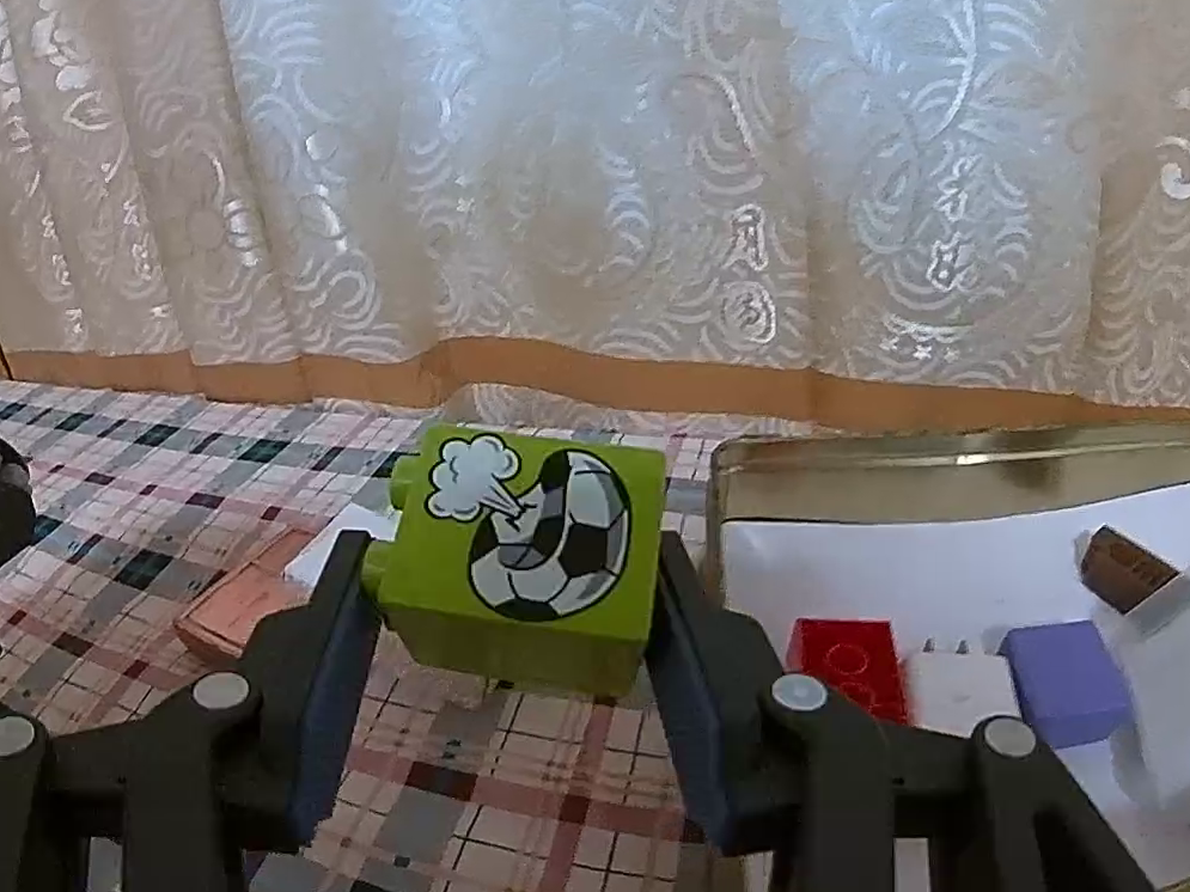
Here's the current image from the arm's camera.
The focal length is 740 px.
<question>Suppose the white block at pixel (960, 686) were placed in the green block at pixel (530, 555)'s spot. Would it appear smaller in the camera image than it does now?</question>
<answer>no</answer>
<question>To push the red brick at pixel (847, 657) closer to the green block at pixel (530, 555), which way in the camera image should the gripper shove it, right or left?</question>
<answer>left</answer>
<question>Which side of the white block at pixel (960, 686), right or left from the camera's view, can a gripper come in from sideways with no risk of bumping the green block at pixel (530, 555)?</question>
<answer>right</answer>
